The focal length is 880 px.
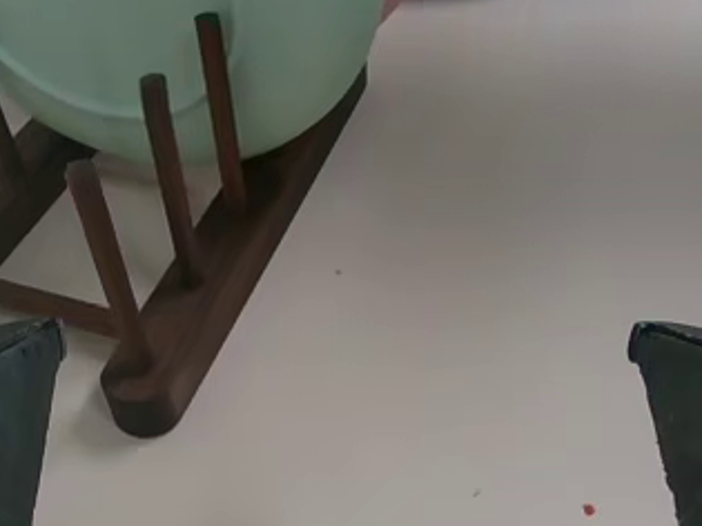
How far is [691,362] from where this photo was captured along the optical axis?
9.6cm

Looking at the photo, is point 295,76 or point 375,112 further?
point 375,112

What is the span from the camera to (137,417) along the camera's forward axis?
0.802 feet

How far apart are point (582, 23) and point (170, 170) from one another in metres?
0.24

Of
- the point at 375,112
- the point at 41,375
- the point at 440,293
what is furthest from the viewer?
the point at 375,112

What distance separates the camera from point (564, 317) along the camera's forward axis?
0.917 feet

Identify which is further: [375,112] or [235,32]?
[375,112]

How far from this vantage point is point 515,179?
32.7 cm

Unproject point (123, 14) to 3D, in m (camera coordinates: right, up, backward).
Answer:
(-0.068, 0.074, -0.259)

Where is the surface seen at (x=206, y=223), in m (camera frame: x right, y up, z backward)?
(-0.048, 0.013, -0.289)

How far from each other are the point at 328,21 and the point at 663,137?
15.4 centimetres

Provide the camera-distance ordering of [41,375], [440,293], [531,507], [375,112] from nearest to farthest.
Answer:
[41,375] → [531,507] → [440,293] → [375,112]

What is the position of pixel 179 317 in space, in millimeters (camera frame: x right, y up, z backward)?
(-51, -17, -260)

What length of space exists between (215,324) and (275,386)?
0.03m

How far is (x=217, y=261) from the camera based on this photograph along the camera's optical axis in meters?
0.28

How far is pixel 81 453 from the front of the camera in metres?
0.25

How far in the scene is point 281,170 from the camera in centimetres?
31.0

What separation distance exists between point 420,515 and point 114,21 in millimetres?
169

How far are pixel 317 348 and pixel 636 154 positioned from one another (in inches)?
5.77

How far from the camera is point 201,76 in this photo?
0.27m

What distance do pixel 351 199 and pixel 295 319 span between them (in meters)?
0.06

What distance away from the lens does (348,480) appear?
0.24 meters

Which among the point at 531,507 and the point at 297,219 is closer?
the point at 531,507
